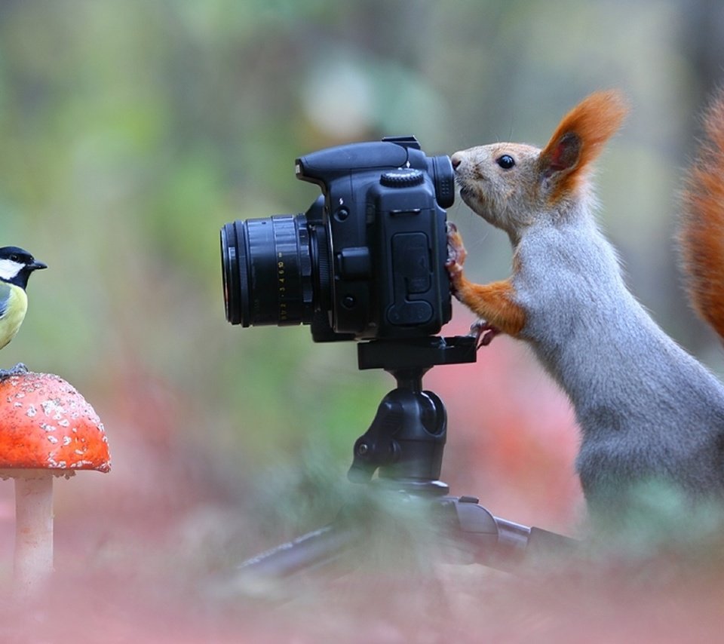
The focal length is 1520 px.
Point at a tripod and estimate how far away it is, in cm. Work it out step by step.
Pixel: (409, 477)
Edges: (351, 565), (475, 338)
Span in pixels = √((475 − 351)² + (565 − 338)²) = 259 px
Physical span ≈ 12.4 cm
Depth = focal length × physical span ÷ span in pixels = 1520 × 12.4 ÷ 259 = 72.8 cm
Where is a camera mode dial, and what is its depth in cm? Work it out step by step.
Pixel: (402, 178)
Edges: (379, 179), (424, 176)
Span in pixels = √((424 − 379)² + (179 − 176)²) = 45 px
Physical span ≈ 2.2 cm
Depth = focal length × physical span ÷ span in pixels = 1520 × 2.2 ÷ 45 = 74.3 cm
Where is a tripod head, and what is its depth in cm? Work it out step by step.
Pixel: (408, 414)
Edges: (394, 486), (423, 338)
Span in pixels = √((423 − 394)² + (486 − 338)²) = 151 px
Physical span ≈ 7.4 cm
Depth = focal length × physical span ÷ span in pixels = 1520 × 7.4 ÷ 151 = 74.5 cm
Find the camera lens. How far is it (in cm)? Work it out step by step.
Pixel: (272, 270)
Edges: (253, 325), (291, 215)
Span in pixels = √((291 − 253)² + (325 − 215)²) = 116 px
Physical span ≈ 5.8 cm
Depth = focal length × physical span ÷ span in pixels = 1520 × 5.8 ÷ 116 = 76.0 cm
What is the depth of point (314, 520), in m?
0.672
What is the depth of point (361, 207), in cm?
75.5
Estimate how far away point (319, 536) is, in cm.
66.2
